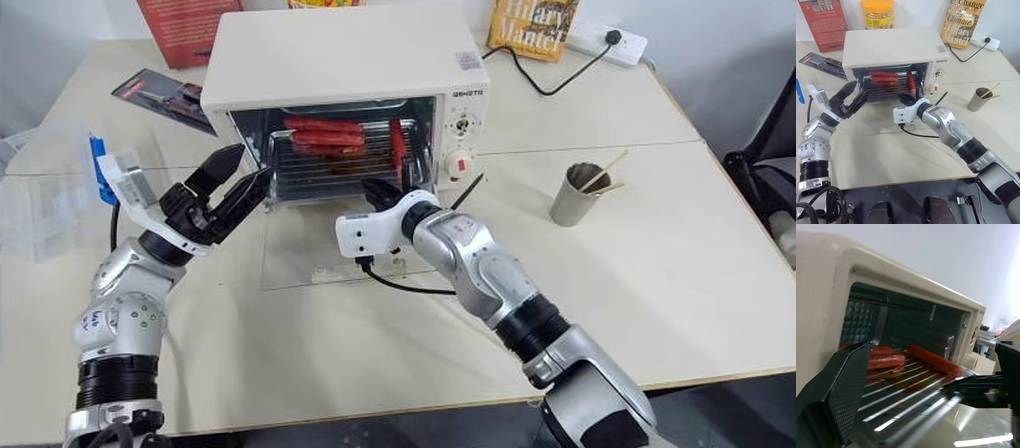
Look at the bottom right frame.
(1) Depth of pixel x=816, y=360 from the viewer? No need to be exact.
Solution: Around 109 mm.
(2) Give me the depth of pixel x=830, y=271. No need to be exact.
Solution: Around 102 mm.
(3) How far away does pixel x=840, y=383 sit from the point where this was shot? No need to be exact.
Solution: Around 66 mm.
(4) How far does the camera sit from pixel x=944, y=410? No need to be exact.
Solution: Around 183 mm.
(5) What distance separates pixel x=884, y=327 from the camera? No need to be exact.
Solution: Around 442 mm.
(6) Find the real distance, not the image one, between pixel x=944, y=410 and pixel x=1008, y=374. No need to be exact.
Solution: Around 115 mm.
(7) Give the depth of pixel x=1008, y=374 relative to the camera. No need to be exact.
Solution: Around 84 mm.
(8) Estimate the camera's range to pixel x=864, y=379. No need to be exact.
Solution: Around 92 mm.
